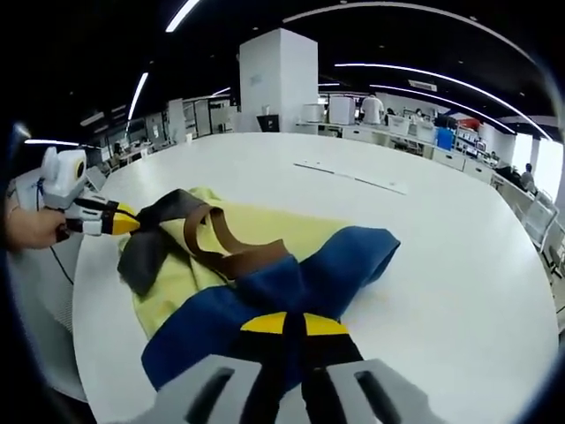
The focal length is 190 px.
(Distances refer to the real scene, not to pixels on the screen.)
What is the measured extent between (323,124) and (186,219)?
2.472 m

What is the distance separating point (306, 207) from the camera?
0.282m

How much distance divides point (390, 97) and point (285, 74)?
4.587 metres

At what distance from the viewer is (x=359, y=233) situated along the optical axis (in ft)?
0.450

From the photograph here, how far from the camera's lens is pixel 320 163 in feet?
1.561

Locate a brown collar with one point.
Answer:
[229, 252]

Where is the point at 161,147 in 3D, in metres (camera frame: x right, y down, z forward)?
(-4.144, -2.532, 4.499)

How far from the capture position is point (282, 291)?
0.123m

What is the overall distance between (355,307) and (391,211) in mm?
191

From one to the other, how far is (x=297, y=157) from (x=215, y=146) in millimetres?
605

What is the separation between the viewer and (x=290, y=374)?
0.085m

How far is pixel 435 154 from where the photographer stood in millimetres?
1451

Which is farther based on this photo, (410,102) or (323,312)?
(410,102)

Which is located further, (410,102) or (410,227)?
(410,102)

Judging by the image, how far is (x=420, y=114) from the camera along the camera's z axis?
12.663 feet

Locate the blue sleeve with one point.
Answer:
[327,274]

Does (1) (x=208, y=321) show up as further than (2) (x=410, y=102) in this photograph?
No

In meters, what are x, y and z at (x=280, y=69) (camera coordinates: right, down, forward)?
(-0.162, -2.304, 1.989)

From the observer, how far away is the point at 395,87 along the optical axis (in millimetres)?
4114
